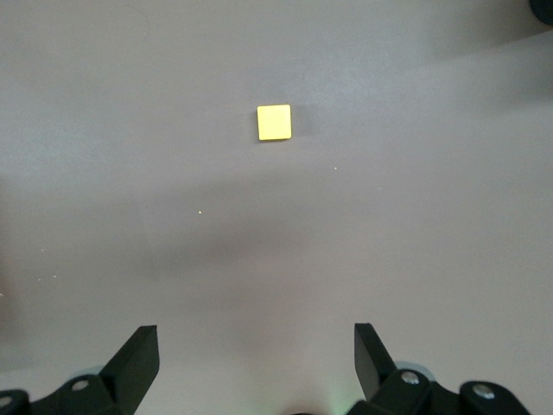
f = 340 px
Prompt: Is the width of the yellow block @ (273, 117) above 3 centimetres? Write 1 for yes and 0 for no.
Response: 1

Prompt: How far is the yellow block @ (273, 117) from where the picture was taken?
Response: The camera is separated from the yellow block @ (273, 117) by 19.7 inches.

